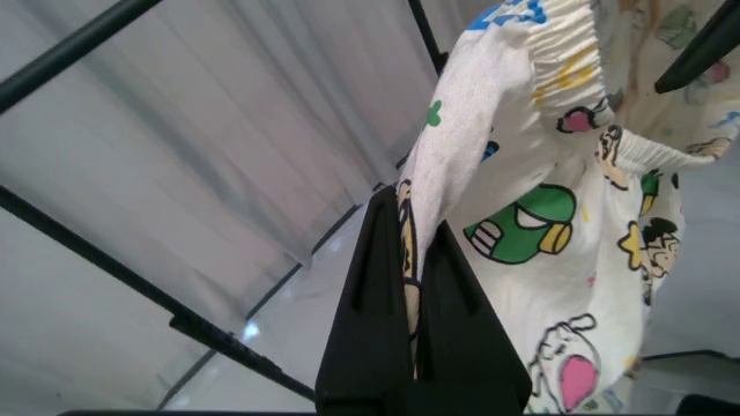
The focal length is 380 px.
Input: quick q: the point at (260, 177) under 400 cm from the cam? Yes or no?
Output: yes
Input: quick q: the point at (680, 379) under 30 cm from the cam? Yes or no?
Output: no
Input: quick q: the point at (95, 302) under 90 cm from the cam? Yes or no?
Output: no
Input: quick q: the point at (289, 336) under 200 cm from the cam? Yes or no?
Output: yes
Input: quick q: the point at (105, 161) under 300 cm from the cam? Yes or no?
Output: yes
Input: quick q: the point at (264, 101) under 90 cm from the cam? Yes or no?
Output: no
